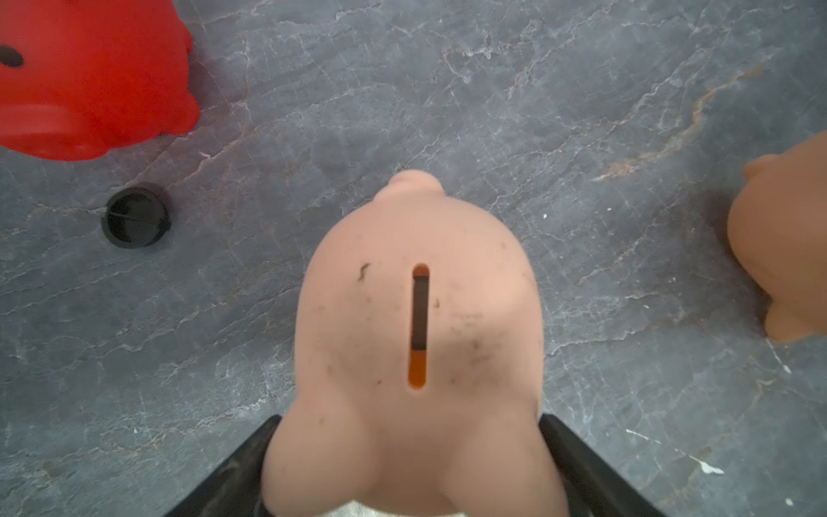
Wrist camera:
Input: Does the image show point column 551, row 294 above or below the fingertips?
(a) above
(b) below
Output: (a) above
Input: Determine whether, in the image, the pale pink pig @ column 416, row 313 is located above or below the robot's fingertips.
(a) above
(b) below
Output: (a) above
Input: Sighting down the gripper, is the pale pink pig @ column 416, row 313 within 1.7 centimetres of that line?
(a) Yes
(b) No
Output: (b) No
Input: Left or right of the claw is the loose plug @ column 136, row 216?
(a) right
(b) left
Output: (b) left
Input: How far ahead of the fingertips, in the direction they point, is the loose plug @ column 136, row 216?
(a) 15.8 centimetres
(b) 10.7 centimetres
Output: (b) 10.7 centimetres
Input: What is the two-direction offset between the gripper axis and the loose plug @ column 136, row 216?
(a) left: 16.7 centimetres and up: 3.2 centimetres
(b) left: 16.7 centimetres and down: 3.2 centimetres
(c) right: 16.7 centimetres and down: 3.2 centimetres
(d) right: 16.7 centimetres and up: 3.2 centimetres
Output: (a) left: 16.7 centimetres and up: 3.2 centimetres
